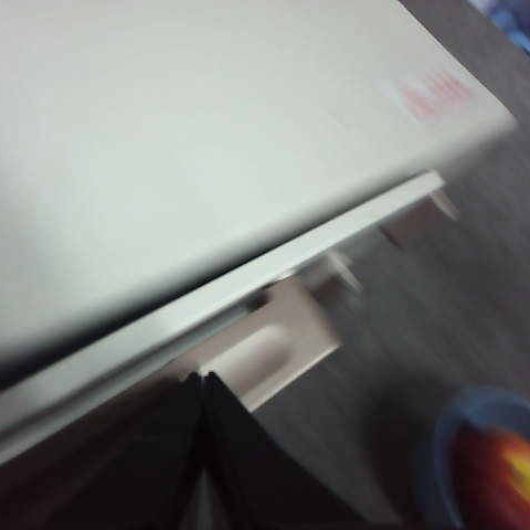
1. How far across, left or right, is the blue bowl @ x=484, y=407 from the jaws?
A. 18.3 cm left
B. 18.3 cm right
B. 18.3 cm right
2. Pick whichever of the cream Toshiba oven and the apple is closer to the fingertips.
A. the cream Toshiba oven
B. the apple
A. the cream Toshiba oven
3. How far is it, along the gripper's heading, from the fingertips to the blue bowl?
A. 8.7 cm
B. 17.2 cm
B. 17.2 cm
